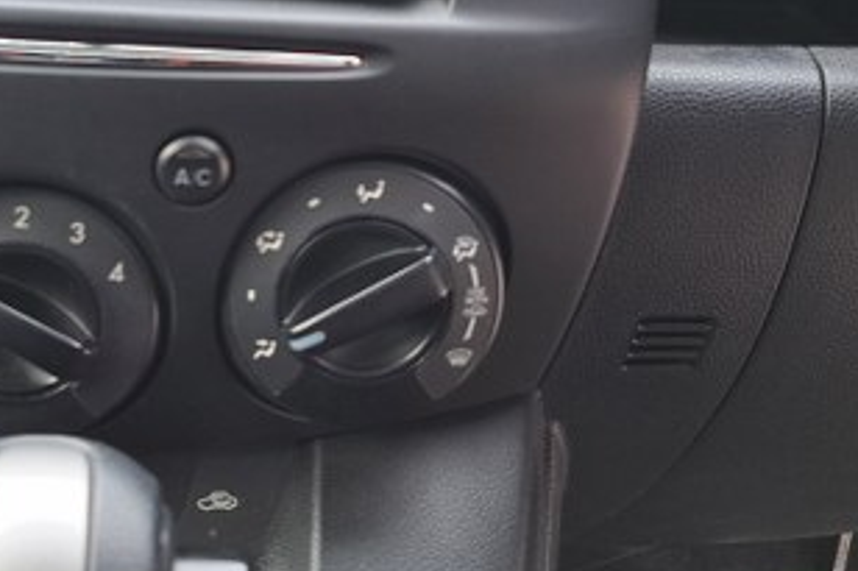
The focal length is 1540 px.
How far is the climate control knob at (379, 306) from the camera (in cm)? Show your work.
Edge pixels: (222, 292), (505, 292)
Physical size ~ 5.8 cm
Size in the image = 505 - 222 = 283 px
Distance from the camera = focal length * physical size / size in the image = 1540 * 5.8 / 283 = 31.6 cm
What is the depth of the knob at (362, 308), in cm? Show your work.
Edge pixels: (222, 294), (505, 294)
Physical size ~ 5.8 cm
Size in the image = 505 - 222 = 283 px
Distance from the camera = focal length * physical size / size in the image = 1540 * 5.8 / 283 = 31.6 cm
